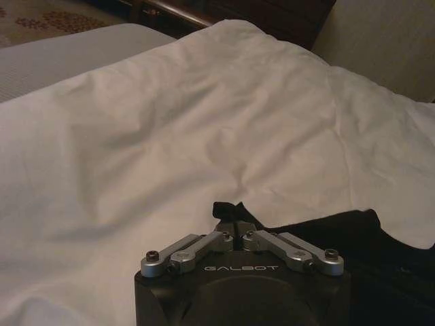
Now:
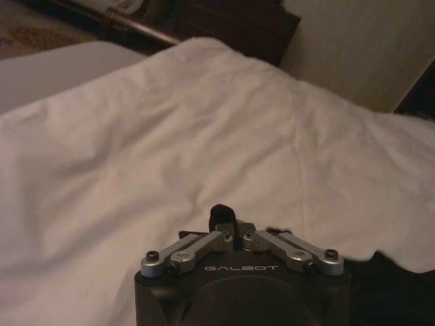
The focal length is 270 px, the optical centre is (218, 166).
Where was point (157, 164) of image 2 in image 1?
[200, 140]
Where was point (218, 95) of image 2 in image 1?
[255, 76]
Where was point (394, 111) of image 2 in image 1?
[433, 101]
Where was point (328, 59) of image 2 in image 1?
[362, 45]
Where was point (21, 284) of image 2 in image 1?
[79, 248]
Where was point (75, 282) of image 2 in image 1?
[129, 251]
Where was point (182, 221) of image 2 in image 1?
[229, 198]
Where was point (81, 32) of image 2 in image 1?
[110, 16]
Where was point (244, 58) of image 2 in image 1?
[277, 41]
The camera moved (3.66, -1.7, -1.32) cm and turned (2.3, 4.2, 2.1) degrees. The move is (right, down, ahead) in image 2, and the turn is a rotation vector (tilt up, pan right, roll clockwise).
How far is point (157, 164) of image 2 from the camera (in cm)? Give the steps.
In image 1: (200, 140)
Lens distortion: small
With the camera's turn undone = (200, 140) rotated by (-2.3, -4.2, -2.1) degrees = (179, 152)
Disparity in x = 179 − 157 = 22 px
Pixels from centre = 179 − 218 = -39 px
Depth = (focal length × move right − pixels from centre × move ahead) ÷ disparity = (270 × 3.66 − (-39) × (-1.32)) ÷ 22 = (988.2 − 51.48) ÷ 22 = 936.72 ÷ 22 = 42.6 cm
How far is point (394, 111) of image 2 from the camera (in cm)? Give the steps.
In image 1: (433, 101)
Lens distortion: small
With the camera's turn undone = (433, 101) rotated by (-2.3, -4.2, -2.1) degrees = (399, 108)
Disparity in x = 399 − 394 = 5 px, too small to triangulate
Depth by eye ≈ 311.4 cm
